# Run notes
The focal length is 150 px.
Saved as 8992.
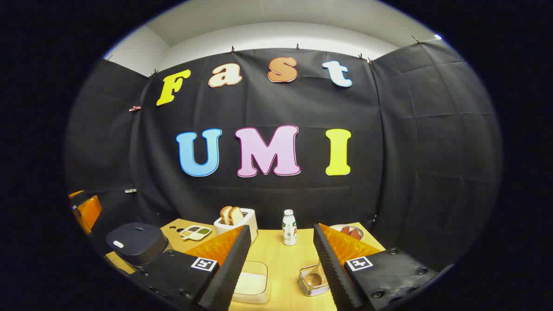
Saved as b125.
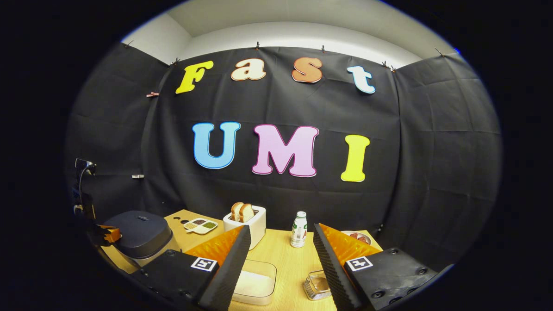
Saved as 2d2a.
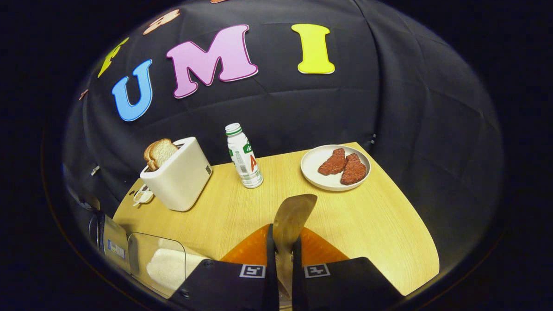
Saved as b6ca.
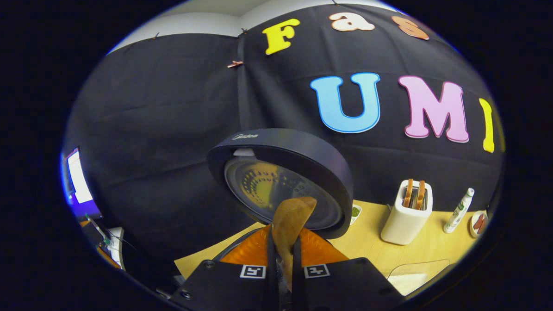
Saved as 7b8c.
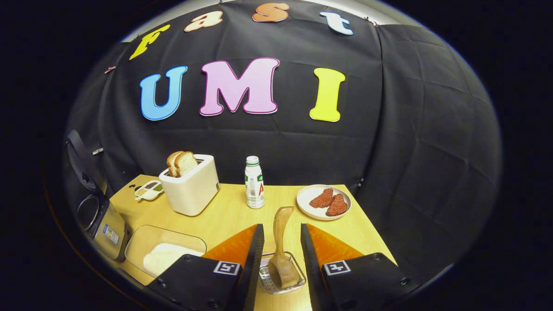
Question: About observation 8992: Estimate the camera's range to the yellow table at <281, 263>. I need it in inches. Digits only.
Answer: 16.8

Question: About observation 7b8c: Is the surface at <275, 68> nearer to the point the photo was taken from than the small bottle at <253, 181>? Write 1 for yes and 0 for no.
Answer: 0

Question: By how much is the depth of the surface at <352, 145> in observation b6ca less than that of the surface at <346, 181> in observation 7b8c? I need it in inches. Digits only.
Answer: 6.9

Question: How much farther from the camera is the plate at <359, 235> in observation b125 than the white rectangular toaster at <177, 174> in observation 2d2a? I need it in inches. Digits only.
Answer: 7.9

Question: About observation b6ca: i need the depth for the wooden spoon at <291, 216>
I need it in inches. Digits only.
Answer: 4.1

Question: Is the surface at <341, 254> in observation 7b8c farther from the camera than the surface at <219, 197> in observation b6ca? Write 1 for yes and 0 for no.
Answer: 0

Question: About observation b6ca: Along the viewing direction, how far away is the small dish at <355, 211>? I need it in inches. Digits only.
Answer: 19.6

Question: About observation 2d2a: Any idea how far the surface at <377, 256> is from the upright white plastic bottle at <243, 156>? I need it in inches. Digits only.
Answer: 15.3

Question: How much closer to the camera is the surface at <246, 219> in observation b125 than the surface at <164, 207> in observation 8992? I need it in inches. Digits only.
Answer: 10.2

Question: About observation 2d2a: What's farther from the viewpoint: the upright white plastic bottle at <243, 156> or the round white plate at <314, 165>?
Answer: round white plate

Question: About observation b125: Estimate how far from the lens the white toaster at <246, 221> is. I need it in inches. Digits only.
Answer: 20.8

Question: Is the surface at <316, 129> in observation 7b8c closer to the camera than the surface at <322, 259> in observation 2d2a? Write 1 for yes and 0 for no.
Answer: 0

